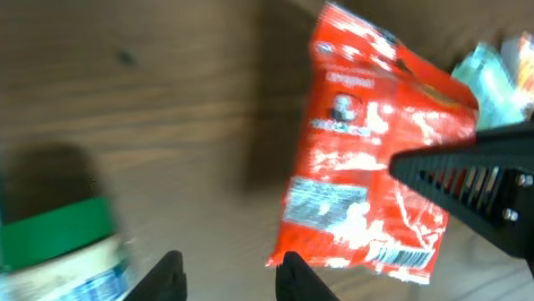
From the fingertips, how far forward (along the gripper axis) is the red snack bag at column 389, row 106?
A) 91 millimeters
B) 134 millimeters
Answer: B
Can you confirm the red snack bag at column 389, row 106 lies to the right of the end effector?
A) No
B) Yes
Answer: B
